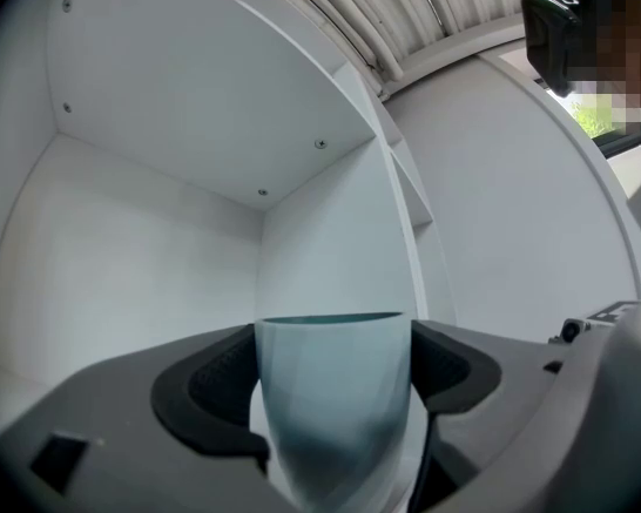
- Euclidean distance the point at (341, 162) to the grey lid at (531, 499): no grey lid in view
